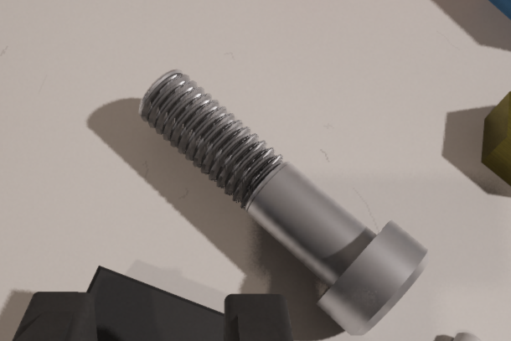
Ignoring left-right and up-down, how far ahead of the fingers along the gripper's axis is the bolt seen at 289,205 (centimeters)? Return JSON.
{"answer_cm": 5.7}
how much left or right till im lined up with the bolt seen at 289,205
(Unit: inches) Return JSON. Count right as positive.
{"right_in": 1.2}
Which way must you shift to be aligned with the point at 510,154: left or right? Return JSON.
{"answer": "right"}
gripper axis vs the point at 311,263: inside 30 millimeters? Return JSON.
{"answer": false}
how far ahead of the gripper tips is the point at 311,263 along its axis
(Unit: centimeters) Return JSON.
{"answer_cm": 5.1}
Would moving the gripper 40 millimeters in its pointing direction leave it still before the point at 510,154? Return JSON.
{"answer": true}
